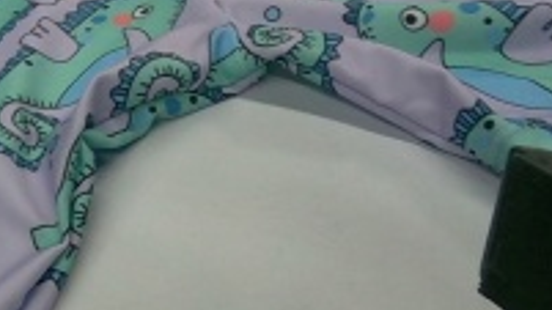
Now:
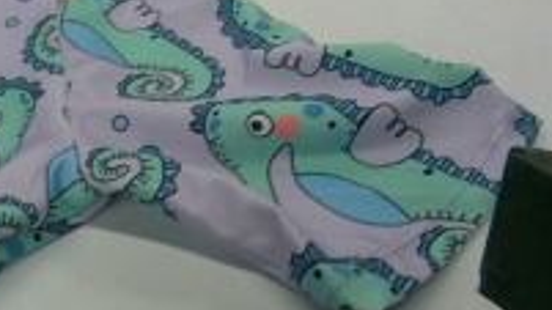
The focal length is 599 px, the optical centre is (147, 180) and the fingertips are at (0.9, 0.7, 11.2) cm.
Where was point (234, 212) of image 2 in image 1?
[398, 77]
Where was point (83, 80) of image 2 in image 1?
out of view
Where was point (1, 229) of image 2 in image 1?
[167, 78]
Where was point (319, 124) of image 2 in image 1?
[475, 20]
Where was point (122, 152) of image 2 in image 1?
[282, 27]
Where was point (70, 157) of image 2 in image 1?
[229, 30]
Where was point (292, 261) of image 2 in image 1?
[458, 119]
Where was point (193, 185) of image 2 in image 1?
[356, 53]
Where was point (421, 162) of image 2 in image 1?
out of view
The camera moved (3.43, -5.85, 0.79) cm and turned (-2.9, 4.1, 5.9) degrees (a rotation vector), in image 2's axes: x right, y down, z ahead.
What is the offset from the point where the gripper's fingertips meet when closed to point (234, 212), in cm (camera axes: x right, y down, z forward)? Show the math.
In image 1: (398, 77)
Lens distortion: small
Corrected for the turn = (398, 77) rotated by (2.9, -4.1, -5.9) degrees = (338, 26)
Disparity in y = 26 - 212 = -186 px
Pixels from centre = 26 - 180 = -154 px
Depth = (focal length * move down - pixels from centre * move ahead) / disparity = (599 * (-5.85) - (-154) * 0.79) / (-186) = (-3504.15 - (-121.66)) / (-186) = -3382.49 / (-186) = 18.2 cm
Right of the camera = (x - centre x) * depth / focal length = (234 - 147) * 18.2 / 599 = 2.6 cm
Down from the camera = (y - centre y) * depth / focal length = (212 - 180) * 18.2 / 599 = 1.0 cm
From the fingertips = (right, down, depth) - fingertips = (2.6, 1.0, 18.2) - (0.9, 0.7, 11.2) = (1.7, 0.3, 7.0) cm
Between the fingers? no
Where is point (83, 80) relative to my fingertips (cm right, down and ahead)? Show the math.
In image 1: out of view, so can't triangulate
Depth by eye ≈ 24.0 cm
Right of the camera = (x - centre x) * depth / focal length = (83 - 147) * 24.0 / 599 = -2.6 cm
Down from the camera = (y - centre y) * depth / focal length = (80 - 180) * 24.0 / 599 = -4.0 cm
From the fingertips = (right, down, depth) - fingertips = (-2.6, -4.0, 24.0) - (0.9, 0.7, 11.2) = (-3.5, -4.7, 12.8) cm
Between the fingers? no
